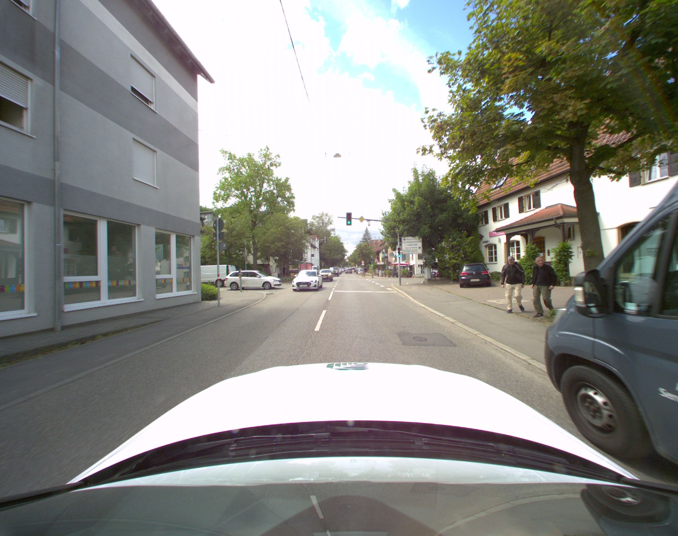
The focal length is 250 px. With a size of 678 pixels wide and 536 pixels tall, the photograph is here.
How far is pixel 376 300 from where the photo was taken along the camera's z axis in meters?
12.4

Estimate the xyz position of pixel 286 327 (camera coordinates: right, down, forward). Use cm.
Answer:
(-155, 160, 684)

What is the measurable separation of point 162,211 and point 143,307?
12.0ft

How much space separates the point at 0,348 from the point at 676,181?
30.9 ft

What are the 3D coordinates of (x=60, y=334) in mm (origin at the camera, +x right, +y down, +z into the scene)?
(-6549, 1547, 5857)

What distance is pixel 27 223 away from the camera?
6.06m

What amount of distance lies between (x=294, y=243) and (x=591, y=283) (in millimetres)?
29143

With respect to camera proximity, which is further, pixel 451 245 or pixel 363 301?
pixel 451 245

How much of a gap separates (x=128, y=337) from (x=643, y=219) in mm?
8572

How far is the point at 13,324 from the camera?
5.61 metres

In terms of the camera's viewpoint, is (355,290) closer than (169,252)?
No

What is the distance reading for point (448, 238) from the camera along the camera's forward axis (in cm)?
1984

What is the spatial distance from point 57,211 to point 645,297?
10694mm

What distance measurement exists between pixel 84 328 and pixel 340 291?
11.8 m

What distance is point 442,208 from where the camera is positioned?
20.0m

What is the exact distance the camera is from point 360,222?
68.7 feet

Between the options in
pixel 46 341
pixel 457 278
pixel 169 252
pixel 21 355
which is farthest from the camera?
pixel 457 278

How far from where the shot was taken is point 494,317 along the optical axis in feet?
24.6

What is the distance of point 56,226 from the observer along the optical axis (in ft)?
21.2

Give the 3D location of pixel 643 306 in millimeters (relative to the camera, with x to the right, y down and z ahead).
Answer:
(2264, 297, 1914)

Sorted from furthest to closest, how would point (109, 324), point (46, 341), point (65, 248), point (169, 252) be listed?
point (169, 252)
point (109, 324)
point (65, 248)
point (46, 341)

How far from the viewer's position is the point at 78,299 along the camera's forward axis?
7038 millimetres

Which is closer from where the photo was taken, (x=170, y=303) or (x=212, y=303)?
(x=170, y=303)
